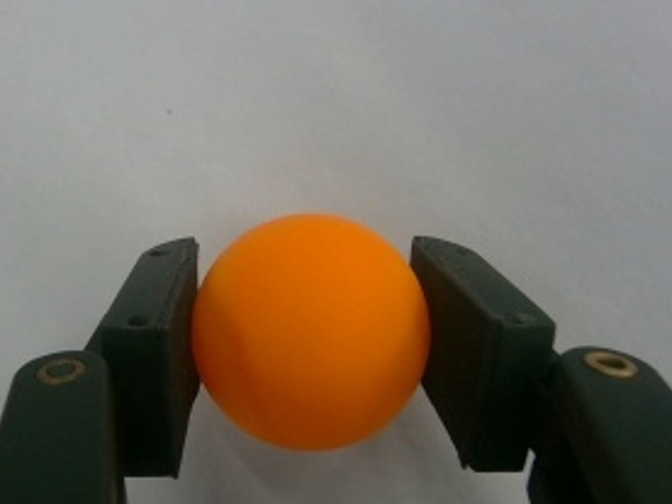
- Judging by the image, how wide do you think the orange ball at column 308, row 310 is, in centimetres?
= 4.1
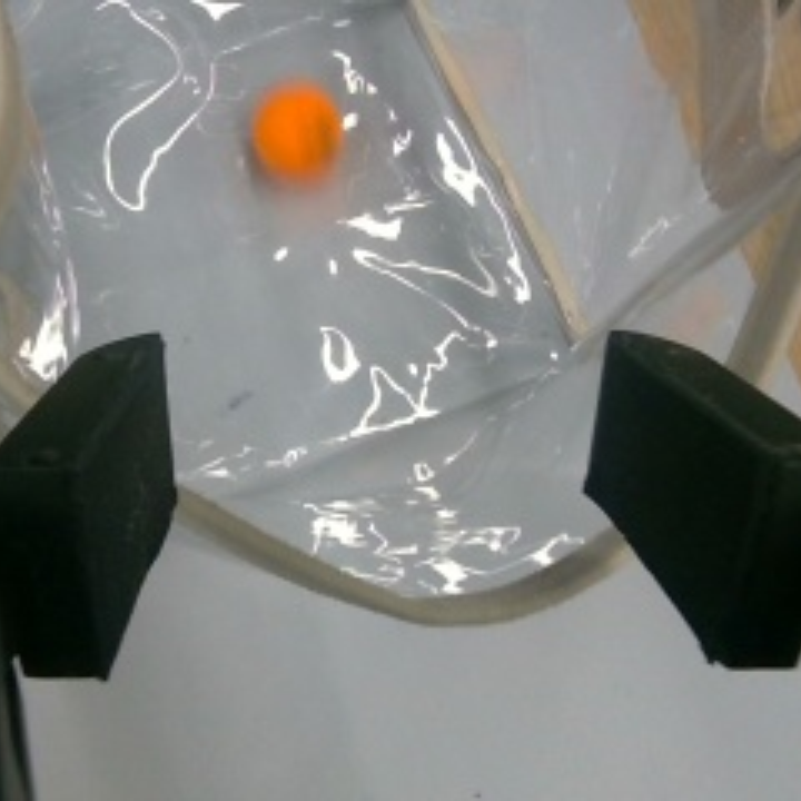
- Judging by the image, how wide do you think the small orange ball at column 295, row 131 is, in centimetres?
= 4.1
